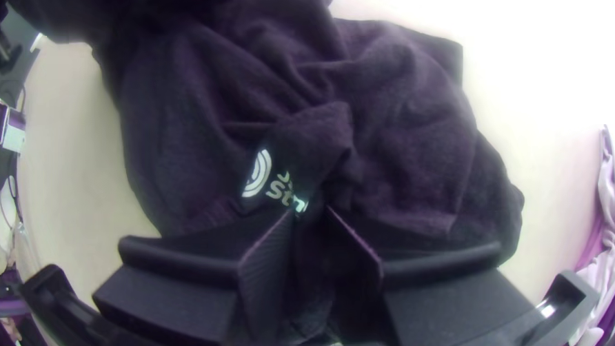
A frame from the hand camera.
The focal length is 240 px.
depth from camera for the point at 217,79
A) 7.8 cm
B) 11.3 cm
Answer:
B
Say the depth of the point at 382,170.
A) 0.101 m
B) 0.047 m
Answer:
A
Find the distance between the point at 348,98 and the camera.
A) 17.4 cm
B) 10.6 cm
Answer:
B
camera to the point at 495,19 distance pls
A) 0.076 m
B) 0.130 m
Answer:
B
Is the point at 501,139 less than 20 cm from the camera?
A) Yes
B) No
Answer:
A
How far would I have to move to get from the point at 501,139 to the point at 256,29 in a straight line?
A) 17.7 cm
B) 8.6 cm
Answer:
A
